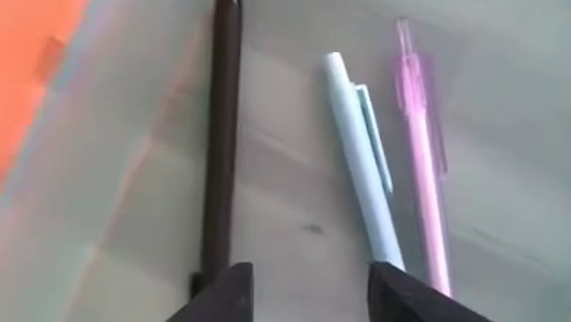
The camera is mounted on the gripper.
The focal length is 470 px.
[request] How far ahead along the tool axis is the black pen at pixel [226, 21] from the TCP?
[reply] 76 mm.
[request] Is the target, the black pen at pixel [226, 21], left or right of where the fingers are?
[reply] Left.
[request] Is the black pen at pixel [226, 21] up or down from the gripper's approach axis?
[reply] Up.
